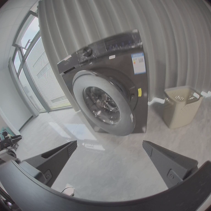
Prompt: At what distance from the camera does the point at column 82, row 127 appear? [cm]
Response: 101

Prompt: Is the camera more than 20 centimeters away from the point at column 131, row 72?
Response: yep

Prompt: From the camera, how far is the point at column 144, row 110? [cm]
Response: 47

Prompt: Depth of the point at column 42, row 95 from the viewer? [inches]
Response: 76

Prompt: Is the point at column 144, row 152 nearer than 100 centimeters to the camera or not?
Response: yep

